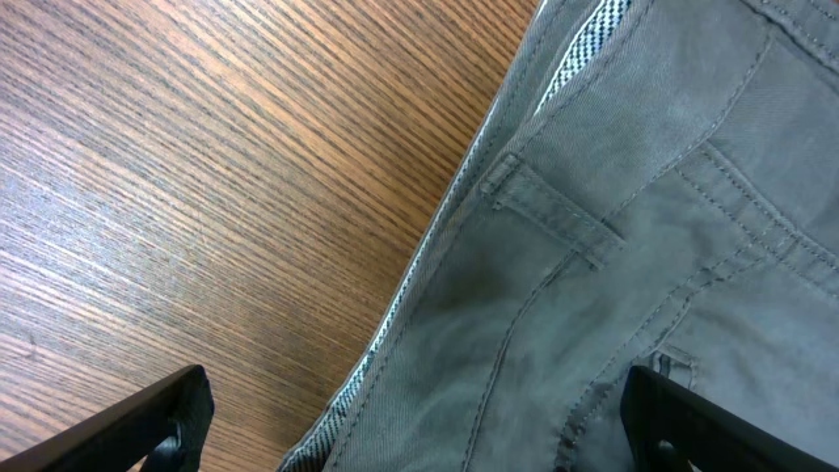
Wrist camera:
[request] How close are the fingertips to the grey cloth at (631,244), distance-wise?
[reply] 96 mm
